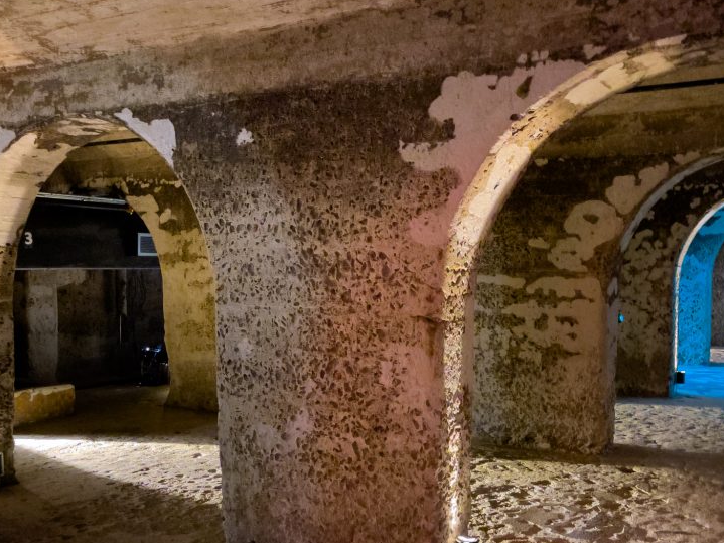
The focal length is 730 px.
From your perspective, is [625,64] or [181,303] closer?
[625,64]

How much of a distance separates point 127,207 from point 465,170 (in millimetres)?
6195

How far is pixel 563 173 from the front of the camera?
6112 millimetres

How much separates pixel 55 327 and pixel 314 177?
7920mm

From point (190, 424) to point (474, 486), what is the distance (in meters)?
3.51

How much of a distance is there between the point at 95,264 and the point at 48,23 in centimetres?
458

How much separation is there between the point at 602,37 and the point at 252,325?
211 cm

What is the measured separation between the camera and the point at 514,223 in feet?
20.2

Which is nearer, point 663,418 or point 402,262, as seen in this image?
point 402,262

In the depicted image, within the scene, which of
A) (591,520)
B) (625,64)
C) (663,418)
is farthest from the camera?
(663,418)

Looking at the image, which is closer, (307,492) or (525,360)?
(307,492)

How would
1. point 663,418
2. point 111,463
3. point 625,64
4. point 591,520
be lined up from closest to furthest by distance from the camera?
point 625,64, point 591,520, point 111,463, point 663,418

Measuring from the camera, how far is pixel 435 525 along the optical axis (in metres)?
3.28

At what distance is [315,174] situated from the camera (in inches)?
139

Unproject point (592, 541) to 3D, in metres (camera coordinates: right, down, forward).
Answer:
(1.31, 1.54, 4.00)

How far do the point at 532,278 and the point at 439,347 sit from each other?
10.0 ft

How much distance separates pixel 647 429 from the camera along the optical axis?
22.3 feet

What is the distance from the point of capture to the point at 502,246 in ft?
20.4

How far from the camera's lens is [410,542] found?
3.33 metres

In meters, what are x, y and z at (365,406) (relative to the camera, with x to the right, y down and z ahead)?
(0.02, 0.64, 3.41)

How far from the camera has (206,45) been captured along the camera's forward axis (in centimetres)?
380

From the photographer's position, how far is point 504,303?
6.21m

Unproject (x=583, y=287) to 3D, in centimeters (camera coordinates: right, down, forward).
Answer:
(182, 13, 587)
